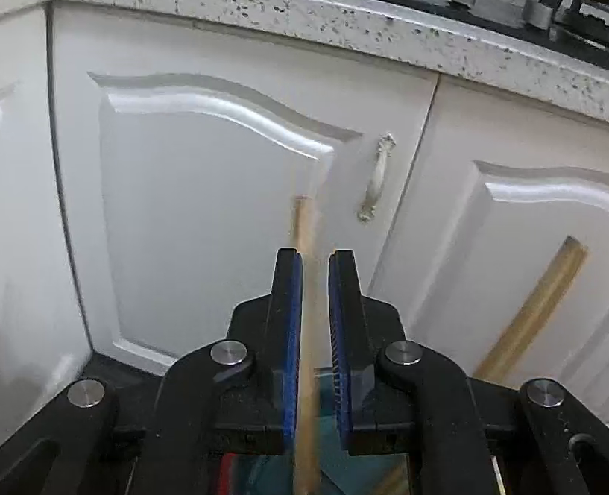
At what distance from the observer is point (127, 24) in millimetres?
424

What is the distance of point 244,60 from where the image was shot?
43.2 cm

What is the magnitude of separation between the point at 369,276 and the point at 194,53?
0.341 m

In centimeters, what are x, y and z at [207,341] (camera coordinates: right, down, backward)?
(-15.6, 15.6, -73.0)

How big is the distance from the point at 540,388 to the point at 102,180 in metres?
0.594

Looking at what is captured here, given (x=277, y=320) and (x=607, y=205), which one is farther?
(x=607, y=205)

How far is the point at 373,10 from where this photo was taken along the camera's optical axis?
1.214 ft

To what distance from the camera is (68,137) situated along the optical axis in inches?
20.99

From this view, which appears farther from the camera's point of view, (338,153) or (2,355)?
(2,355)

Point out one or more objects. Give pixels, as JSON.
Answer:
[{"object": "wooden chopstick", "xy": [305, 385]}]

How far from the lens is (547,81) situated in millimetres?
371

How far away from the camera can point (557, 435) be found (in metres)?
0.061

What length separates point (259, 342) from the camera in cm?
9.3

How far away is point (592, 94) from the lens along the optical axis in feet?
1.207

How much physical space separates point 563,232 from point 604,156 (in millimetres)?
107

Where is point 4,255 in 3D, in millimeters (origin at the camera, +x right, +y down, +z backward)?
(-379, 28, -498)

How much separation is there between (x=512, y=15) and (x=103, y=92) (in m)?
0.525

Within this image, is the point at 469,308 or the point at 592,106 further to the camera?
the point at 469,308
